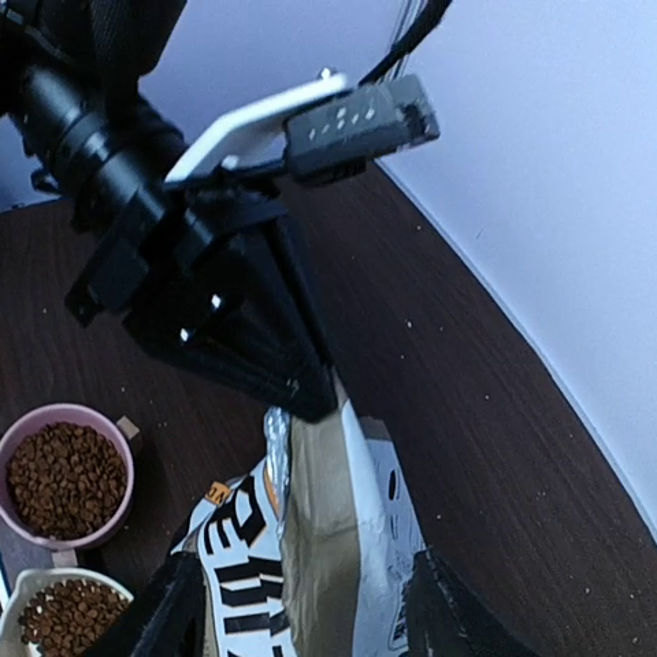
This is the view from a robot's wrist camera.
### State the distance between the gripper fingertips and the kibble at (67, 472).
approx 316 millimetres

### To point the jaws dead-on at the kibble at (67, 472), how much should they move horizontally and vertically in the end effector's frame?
To line the gripper up with the kibble at (67, 472) in its own frame, it should move 191 millimetres to the left and 158 millimetres down.

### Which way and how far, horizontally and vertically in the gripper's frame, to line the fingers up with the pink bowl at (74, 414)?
The in-plane displacement from the gripper axis to the pink bowl at (74, 414) amounts to 201 millimetres to the left and 135 millimetres down.

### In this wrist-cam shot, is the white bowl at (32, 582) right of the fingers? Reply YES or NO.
NO

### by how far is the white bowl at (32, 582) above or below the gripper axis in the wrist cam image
200 millimetres down.

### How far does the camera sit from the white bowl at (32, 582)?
Roughly 273 millimetres from the viewpoint.

